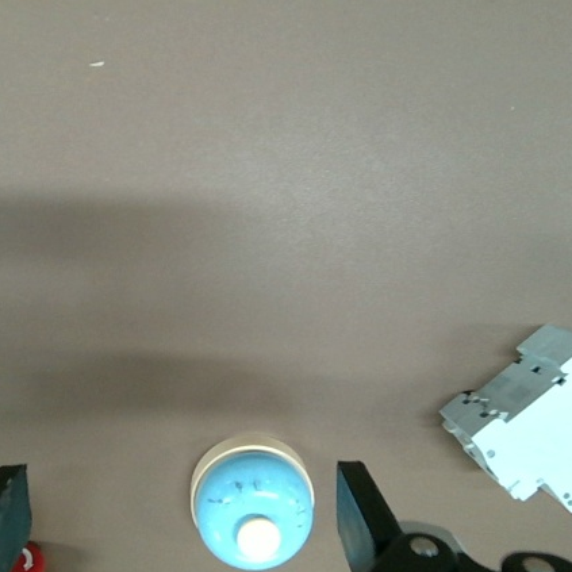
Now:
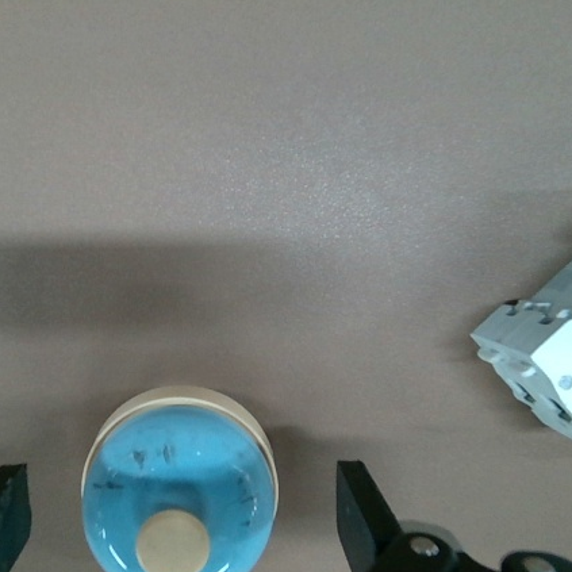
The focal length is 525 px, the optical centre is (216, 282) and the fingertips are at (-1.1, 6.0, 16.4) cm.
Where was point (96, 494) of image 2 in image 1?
[210, 505]
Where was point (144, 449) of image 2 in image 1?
[241, 481]
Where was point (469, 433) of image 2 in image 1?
[434, 471]
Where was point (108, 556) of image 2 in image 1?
[218, 542]
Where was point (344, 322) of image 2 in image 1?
[357, 399]
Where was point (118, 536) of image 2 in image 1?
[224, 530]
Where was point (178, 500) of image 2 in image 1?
[261, 511]
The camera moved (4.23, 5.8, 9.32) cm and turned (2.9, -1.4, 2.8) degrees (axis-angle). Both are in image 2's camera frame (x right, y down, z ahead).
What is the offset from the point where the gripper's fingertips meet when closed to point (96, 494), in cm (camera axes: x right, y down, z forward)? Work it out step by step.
Match in image 1: (210, 505)
Lens distortion: small
Without the rotation = (210, 505) rotated by (-2.9, 1.4, -2.8) degrees = (235, 537)
Shift in x = 235 - 96 = 139 px
Pixels from centre = 235 - 216 = 19 px
Depth = (focal length * move right - pixels from centre * move ahead) / shift = (525 * 4.23 - 19 * 9.32) / 139 = (2220.75 - 177.08) / 139 = 2043.67 / 139 = 14.7 cm
Right of the camera = (x - centre x) * depth / focal length = (96 - 216) * 14.7 / 525 = -3.4 cm
Down from the camera = (y - centre y) * depth / focal length = (494 - 282) * 14.7 / 525 = 5.9 cm
From the fingertips = (right, down, depth) - fingertips = (-3.4, 5.9, 14.7) - (-1.1, 6.0, 16.4) = (-2.3, -0.1, -1.7) cm
Between the fingers? maybe
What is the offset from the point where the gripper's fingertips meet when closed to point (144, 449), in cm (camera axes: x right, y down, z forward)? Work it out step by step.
Match in image 1: (241, 481)
Lens distortion: small
Without the rotation = (241, 481) rotated by (-2.9, 1.4, -2.8) degrees = (265, 511)
Shift in x = 265 - 144 = 121 px
Pixels from centre = 265 - 216 = 49 px
Depth = (focal length * move right - pixels from centre * move ahead) / shift = (525 * 4.23 - 49 * 9.32) / 121 = (2220.75 - 456.68) / 121 = 1764.07 / 121 = 14.6 cm
Right of the camera = (x - centre x) * depth / focal length = (144 - 216) * 14.6 / 525 = -2.0 cm
Down from the camera = (y - centre y) * depth / focal length = (449 - 282) * 14.6 / 525 = 4.6 cm
From the fingertips = (right, down, depth) - fingertips = (-2.0, 4.6, 14.6) - (-1.1, 6.0, 16.4) = (-0.9, -1.4, -1.8) cm
Between the fingers? maybe
